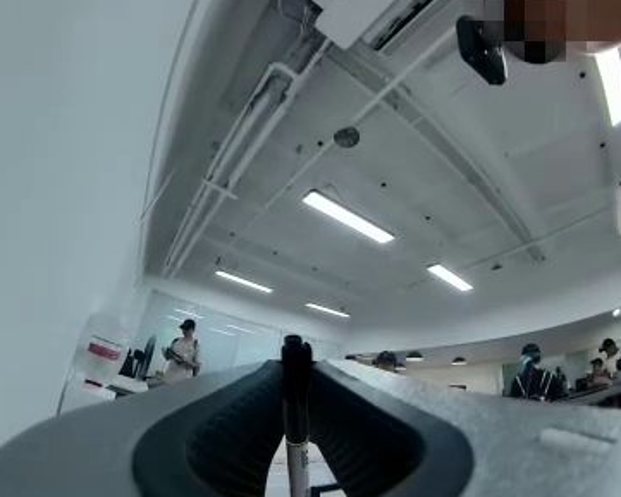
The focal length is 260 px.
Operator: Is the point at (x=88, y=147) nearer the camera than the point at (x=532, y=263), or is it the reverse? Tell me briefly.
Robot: That's the point at (x=88, y=147).
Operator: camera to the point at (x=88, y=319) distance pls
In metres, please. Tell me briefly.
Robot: Its depth is about 1.30m.
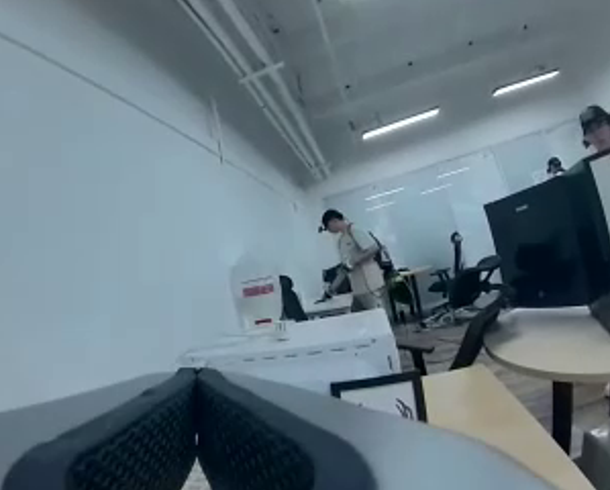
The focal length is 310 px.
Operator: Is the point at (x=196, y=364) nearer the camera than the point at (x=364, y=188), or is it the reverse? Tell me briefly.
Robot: That's the point at (x=196, y=364).
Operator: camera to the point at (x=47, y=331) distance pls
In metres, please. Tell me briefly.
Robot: Its depth is about 0.68m.
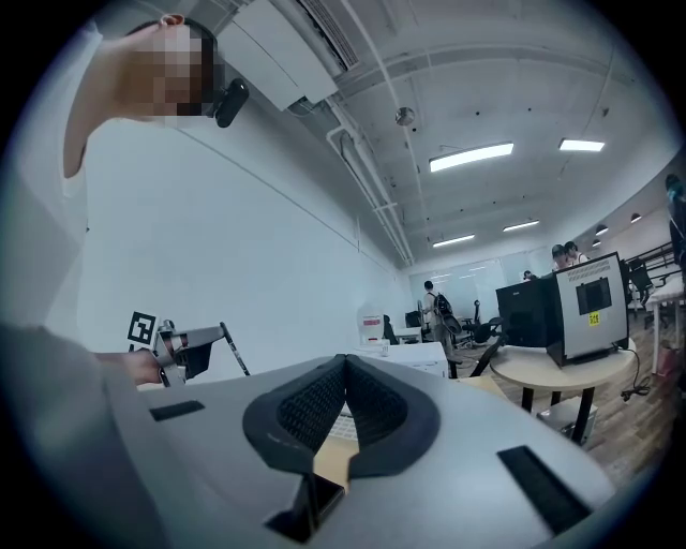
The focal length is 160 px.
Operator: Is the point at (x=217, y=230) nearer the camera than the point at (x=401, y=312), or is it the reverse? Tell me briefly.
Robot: That's the point at (x=217, y=230).
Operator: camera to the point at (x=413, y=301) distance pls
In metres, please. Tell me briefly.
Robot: Its depth is about 5.35m.
